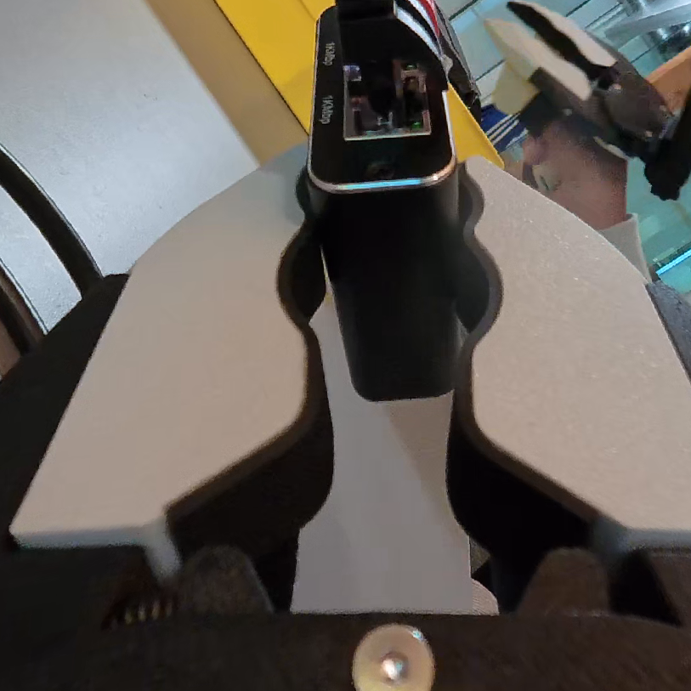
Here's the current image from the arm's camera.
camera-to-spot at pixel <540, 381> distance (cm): 7.8
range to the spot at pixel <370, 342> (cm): 11.9
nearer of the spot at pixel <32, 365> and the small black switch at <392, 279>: spot at pixel <32, 365>
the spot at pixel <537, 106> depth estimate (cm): 46.7
